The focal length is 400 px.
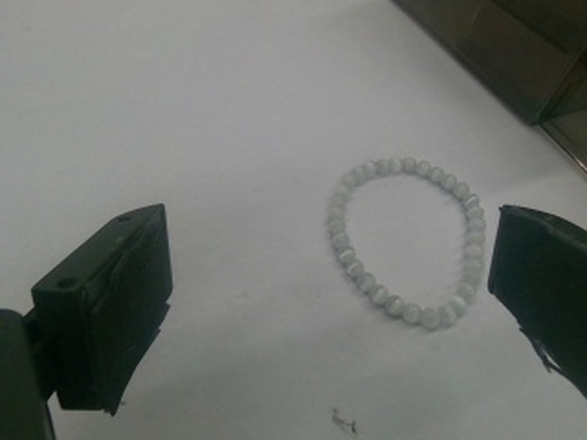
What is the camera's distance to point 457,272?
135 mm

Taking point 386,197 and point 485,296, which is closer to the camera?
point 485,296

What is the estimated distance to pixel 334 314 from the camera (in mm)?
125

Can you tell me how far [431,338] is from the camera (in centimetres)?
12.2

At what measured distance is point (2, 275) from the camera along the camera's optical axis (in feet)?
0.416

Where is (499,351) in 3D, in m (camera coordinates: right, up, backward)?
(0.062, -0.040, -0.120)

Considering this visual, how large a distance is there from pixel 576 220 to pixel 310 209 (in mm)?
102

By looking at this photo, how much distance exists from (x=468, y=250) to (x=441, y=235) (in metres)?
0.010

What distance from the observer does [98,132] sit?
0.167 meters

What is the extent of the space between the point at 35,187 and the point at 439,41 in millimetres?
213

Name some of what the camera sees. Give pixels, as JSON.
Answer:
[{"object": "pale bead bracelet", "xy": [406, 241]}]

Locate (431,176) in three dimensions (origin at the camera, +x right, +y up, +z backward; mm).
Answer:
(55, 17, -158)

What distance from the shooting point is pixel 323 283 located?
0.131 m

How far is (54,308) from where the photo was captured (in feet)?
0.201

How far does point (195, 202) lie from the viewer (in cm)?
14.8

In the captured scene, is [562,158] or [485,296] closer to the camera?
[485,296]

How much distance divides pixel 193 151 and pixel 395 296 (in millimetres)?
98

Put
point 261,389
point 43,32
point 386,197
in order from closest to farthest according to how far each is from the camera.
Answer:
1. point 261,389
2. point 386,197
3. point 43,32
